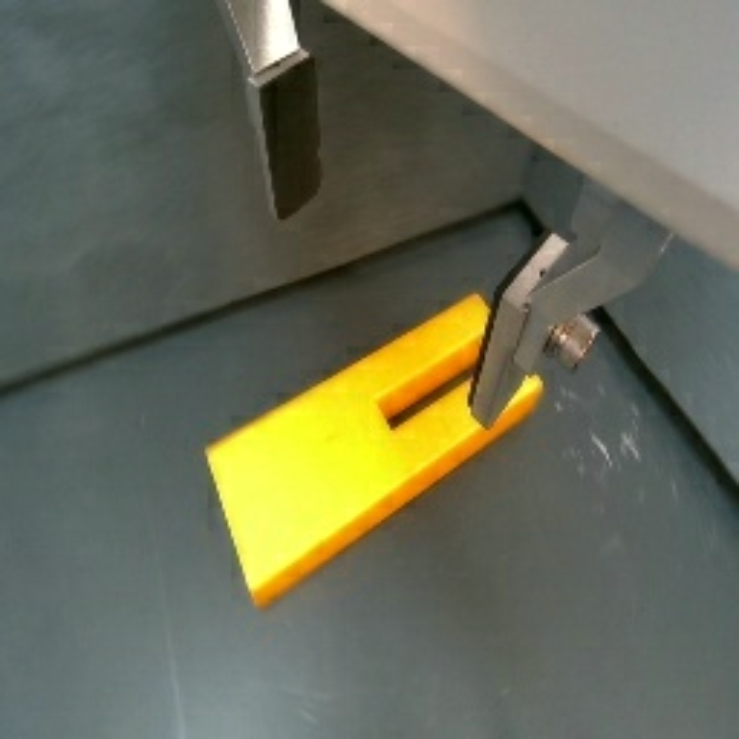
Query: What's the spatial distance between the point at [575, 616] and the point at [347, 243], in mm? No need to be exact.
Result: 182 mm.
Query: Between the point at [587, 685] and the point at [353, 382], what's the distance, in mm? No need to be exact.
Result: 134 mm.
Query: What's the camera's distance to the point at [587, 685], in mm? No need to be exact.
Result: 176 mm.
Query: Which is farther from the spot the photo was taken from, the point at [445, 281] or the point at [575, 616]?
Result: The point at [445, 281].
Query: In this image, is the point at [353, 382] over 100 mm away from the camera? Answer yes or no.
Result: Yes.
